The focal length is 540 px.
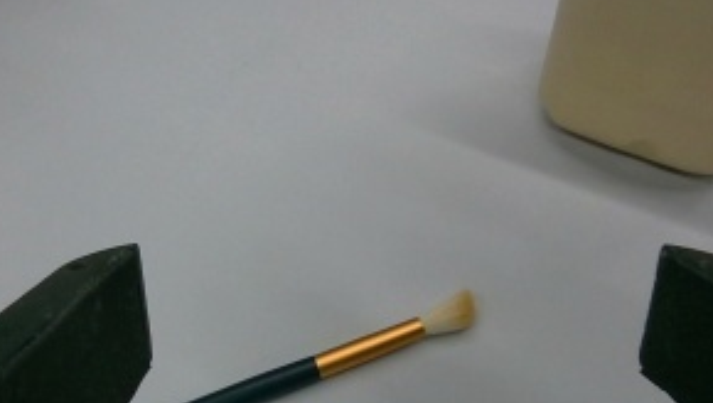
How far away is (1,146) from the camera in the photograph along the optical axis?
0.238m

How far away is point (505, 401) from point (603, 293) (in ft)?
0.168

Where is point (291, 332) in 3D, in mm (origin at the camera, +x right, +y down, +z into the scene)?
(-21, 43, 170)

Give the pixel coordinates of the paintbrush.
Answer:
(318, 367)

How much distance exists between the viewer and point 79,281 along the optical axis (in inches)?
2.91

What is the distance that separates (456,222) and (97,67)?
0.201 meters

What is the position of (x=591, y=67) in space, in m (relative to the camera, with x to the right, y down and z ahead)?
(0.082, -0.047, 0.191)

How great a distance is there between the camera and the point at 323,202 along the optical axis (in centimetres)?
20.5

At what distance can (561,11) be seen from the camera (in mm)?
191

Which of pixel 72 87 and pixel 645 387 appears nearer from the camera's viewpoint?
pixel 645 387

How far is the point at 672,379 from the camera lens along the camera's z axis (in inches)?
3.43

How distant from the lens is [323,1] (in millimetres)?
302

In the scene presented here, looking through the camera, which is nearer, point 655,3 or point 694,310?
point 694,310

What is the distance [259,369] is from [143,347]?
8.2 cm

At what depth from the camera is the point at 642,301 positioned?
17.1cm

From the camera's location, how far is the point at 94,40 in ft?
0.956

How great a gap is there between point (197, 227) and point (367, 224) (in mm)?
64

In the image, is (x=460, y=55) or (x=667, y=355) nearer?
(x=667, y=355)
